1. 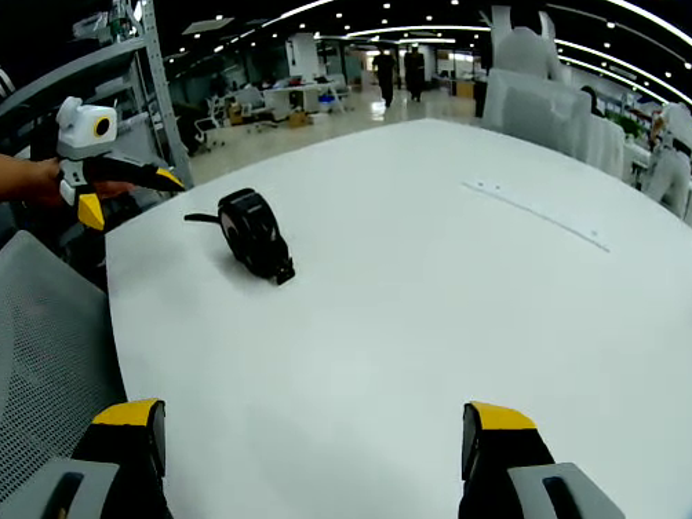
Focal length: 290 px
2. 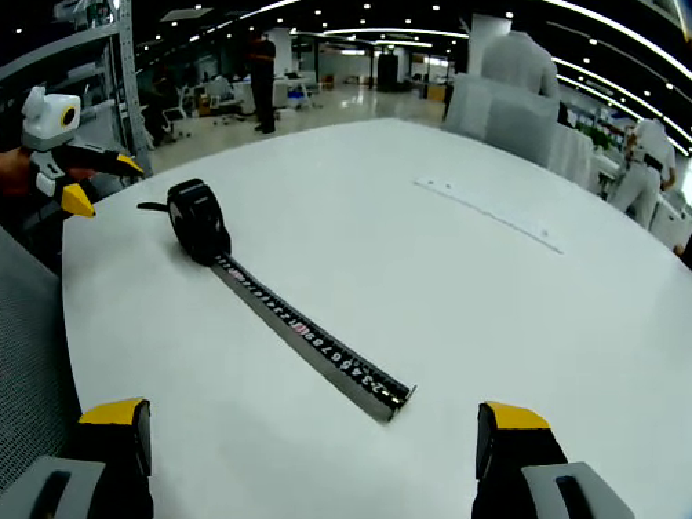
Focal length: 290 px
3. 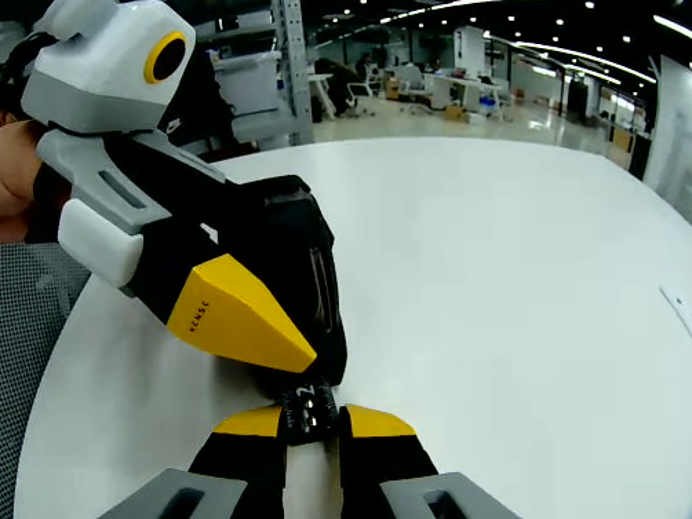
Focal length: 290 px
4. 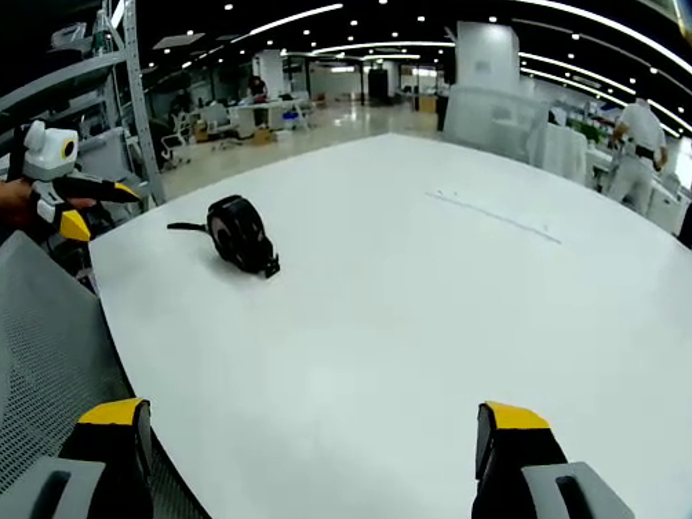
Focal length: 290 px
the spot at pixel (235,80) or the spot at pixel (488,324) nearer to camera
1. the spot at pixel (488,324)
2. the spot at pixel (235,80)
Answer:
1
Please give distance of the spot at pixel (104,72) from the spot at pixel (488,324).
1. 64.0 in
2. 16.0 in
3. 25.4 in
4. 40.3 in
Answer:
1
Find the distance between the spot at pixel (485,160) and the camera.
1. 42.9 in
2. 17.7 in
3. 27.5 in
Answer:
3
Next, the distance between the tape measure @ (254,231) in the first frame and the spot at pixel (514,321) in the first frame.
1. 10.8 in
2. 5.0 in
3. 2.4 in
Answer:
1
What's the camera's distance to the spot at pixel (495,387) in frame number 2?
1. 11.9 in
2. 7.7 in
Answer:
2
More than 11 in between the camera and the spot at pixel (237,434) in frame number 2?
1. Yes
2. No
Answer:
2
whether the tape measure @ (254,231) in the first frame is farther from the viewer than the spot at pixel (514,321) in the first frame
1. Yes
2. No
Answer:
1
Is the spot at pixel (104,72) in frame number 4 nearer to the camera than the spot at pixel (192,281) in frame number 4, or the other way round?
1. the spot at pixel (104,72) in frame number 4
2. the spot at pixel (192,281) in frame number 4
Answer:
2
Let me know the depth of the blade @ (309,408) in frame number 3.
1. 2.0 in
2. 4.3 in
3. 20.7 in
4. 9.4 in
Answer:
2
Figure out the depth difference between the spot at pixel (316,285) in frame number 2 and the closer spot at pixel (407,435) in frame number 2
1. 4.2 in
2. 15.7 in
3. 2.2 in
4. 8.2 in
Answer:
1
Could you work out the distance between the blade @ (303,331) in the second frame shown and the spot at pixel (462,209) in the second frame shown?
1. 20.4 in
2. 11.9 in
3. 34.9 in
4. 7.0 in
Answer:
2
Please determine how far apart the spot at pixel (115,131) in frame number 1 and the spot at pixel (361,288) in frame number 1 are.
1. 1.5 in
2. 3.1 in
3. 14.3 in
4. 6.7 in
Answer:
3
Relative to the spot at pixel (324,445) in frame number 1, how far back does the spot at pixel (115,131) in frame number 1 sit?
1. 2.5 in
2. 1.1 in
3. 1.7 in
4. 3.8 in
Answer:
4
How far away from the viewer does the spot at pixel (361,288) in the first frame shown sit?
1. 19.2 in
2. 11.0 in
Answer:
2
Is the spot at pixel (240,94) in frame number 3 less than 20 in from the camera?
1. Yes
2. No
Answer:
2
